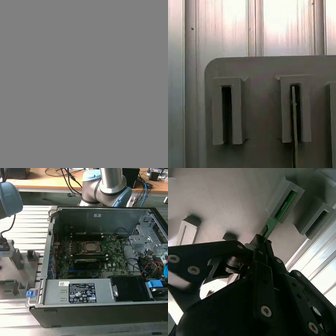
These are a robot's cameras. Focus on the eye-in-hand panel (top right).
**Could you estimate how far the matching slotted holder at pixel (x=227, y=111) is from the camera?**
Approximately 16.4 centimeters

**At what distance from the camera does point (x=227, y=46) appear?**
Approximately 18.7 centimeters

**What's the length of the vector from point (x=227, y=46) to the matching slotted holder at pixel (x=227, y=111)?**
Approximately 4.6 centimeters

